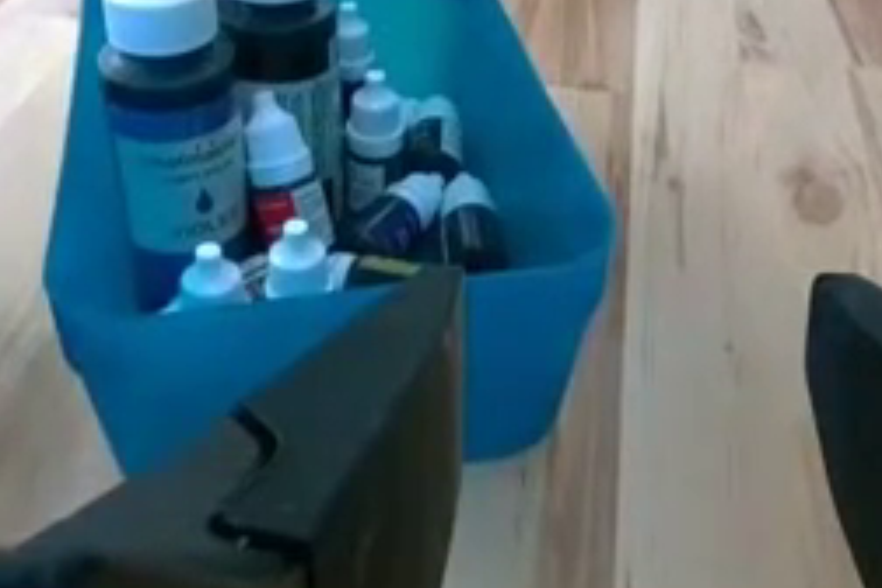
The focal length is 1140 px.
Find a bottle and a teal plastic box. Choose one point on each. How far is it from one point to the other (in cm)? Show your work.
Bottle: at (169, 57), depth ≈ 27.4 cm
Teal plastic box: at (169, 369), depth ≈ 23.5 cm
Difference across the image ≈ 6.9 cm
Depth difference = 27.4 - 23.5 = 3.9 cm
Distance = sqrt(difference across the image^2 + depth difference^2) = sqrt(6.9^2 + 3.9^2) = 7.9 cm
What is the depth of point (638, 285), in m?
0.352
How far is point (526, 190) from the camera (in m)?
0.325
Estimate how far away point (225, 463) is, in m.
0.067
